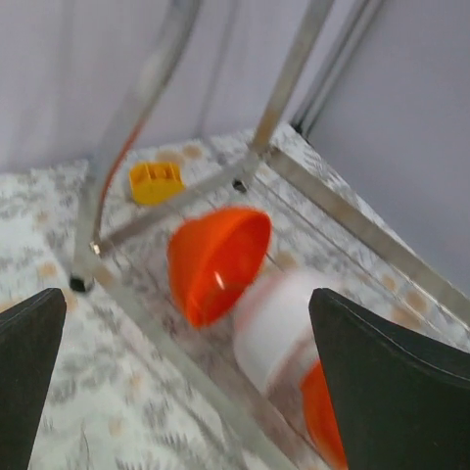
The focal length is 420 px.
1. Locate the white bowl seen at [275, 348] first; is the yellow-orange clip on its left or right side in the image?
Left.
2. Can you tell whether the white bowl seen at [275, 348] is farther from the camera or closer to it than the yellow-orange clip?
Closer.
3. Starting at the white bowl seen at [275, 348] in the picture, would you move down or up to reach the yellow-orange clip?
Up.
